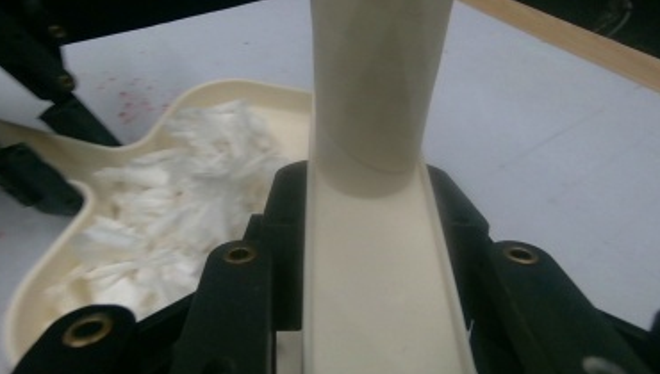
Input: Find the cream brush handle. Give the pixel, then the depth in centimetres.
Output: column 377, row 104, 8.0 centimeters
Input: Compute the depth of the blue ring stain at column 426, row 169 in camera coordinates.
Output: There isn't a blue ring stain in this view.
